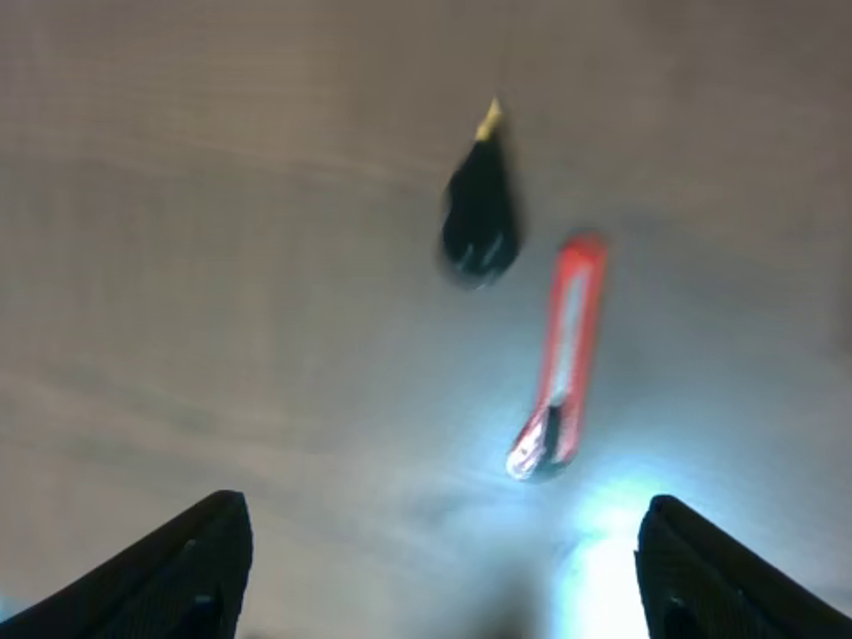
[request] Are my finger tips less than 400 millimetres off from the orange box cutter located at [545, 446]?
[reply] yep
